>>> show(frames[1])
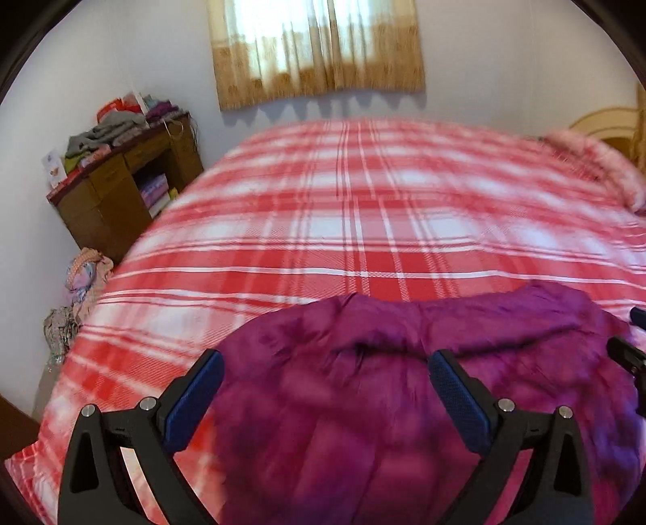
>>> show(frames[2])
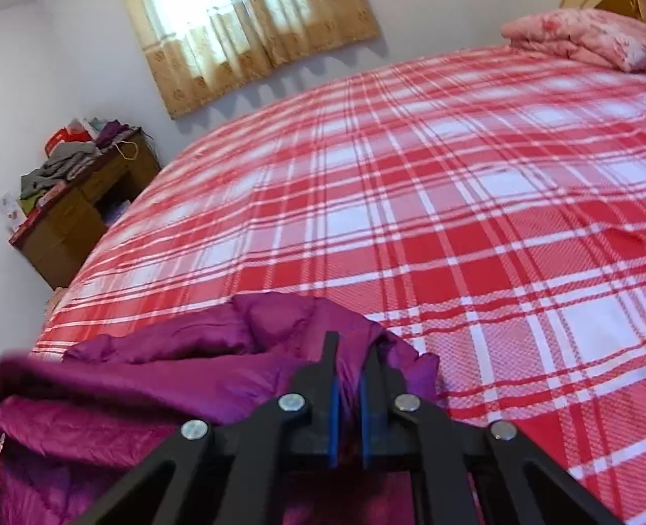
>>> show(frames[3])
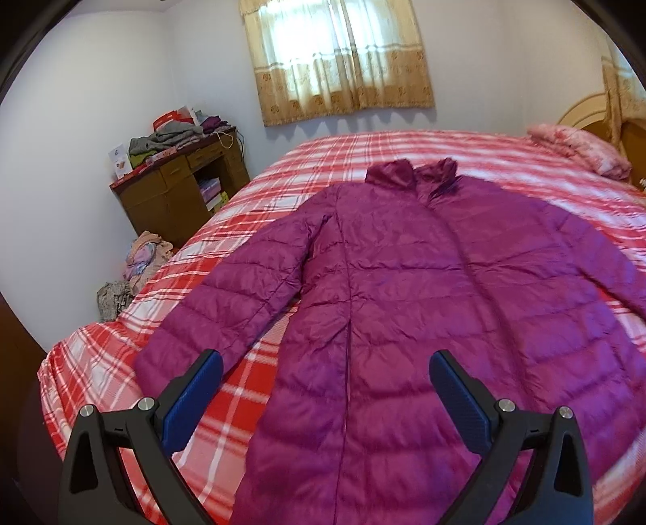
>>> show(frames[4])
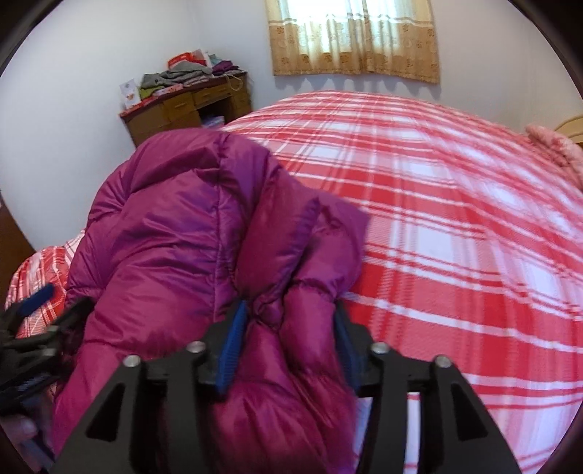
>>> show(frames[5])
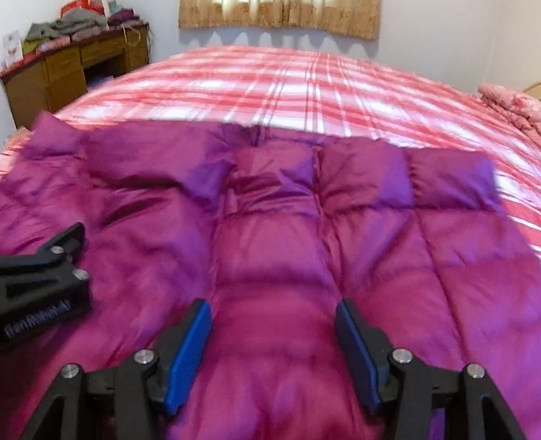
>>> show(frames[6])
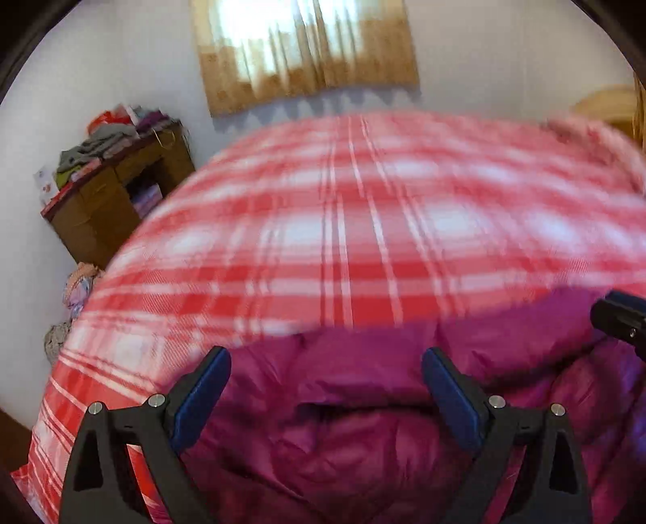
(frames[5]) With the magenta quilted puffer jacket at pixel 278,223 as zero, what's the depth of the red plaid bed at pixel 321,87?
about 32.9 cm
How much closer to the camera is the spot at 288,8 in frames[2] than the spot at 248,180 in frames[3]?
86.5 cm
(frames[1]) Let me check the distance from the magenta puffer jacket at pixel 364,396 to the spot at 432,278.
about 15.1 cm
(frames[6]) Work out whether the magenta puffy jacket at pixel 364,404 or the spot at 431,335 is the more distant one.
the spot at 431,335
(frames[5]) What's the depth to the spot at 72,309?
about 8.8 cm
